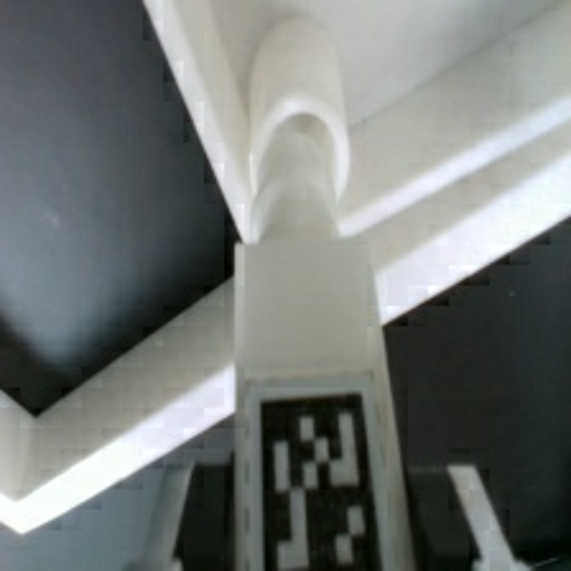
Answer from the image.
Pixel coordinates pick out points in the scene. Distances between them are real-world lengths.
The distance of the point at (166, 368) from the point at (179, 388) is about 1.3 cm.
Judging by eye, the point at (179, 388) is 19.3 cm from the camera.
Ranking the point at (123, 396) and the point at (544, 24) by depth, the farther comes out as the point at (123, 396).
